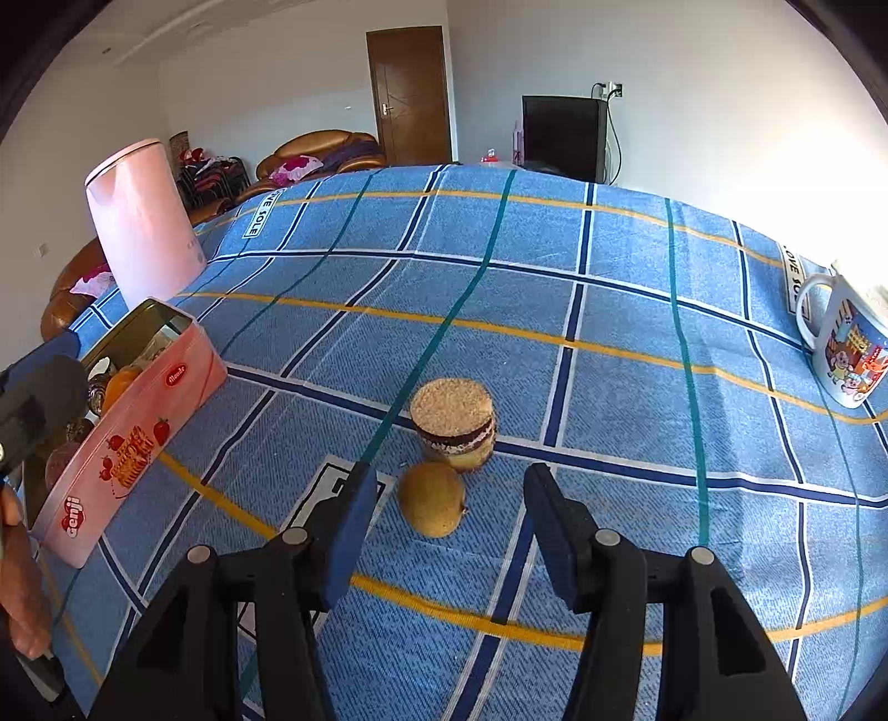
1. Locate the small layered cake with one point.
(454, 425)
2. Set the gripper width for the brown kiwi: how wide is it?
1.0 inches
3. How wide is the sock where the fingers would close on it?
No sock in view, so I can't say.
